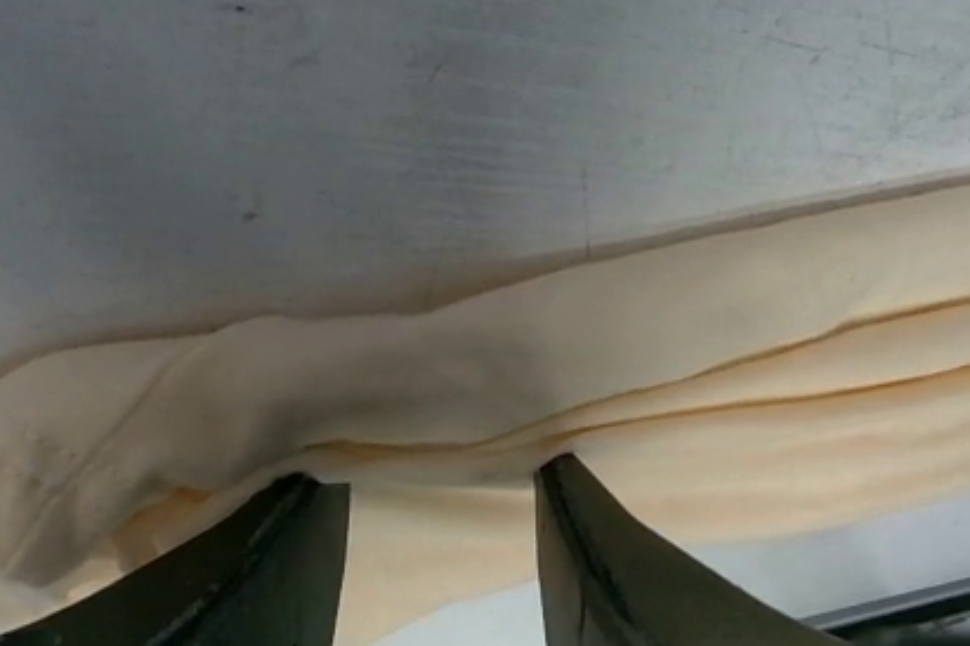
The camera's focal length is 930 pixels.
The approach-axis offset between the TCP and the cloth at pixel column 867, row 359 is 18 mm.
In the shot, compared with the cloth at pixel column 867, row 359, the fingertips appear lower.
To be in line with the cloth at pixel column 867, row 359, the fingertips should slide 71 mm to the right.
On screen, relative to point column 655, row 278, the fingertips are lower.
